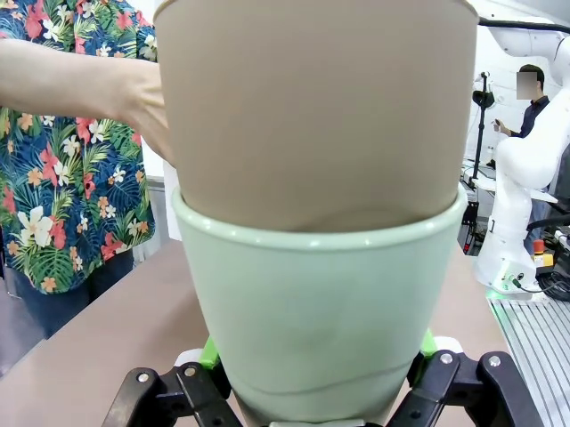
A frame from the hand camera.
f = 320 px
(1) the surface at (173, 278) vs the surface at (451, 397), which is further away
[A] the surface at (451, 397)
[B] the surface at (173, 278)
Solution: [B]
(2) So how far away from us is the gripped mint cup at (321, 312) in this picture?
[A] 21 mm
[B] 32 mm
[C] 47 mm
[D] 69 mm
Solution: [D]
(3) Say how far the surface at (268, 177) is from the surface at (379, 160).
Solution: 21 mm.
(4) I'm trying to figure out how much farther back the surface at (191, 318) is than the surface at (301, 218). Any idea?
[A] 346 mm
[B] 167 mm
[C] 81 mm
[D] 716 mm
Solution: [A]
(5) distance the surface at (301, 218) and the surface at (451, 397)
[A] 156 mm
[B] 79 mm
[C] 40 mm
Solution: [B]
(6) I'd like to know the distance between the surface at (173, 278) and the gripped mint cup at (321, 312).
[A] 471 mm
[B] 274 mm
Solution: [A]
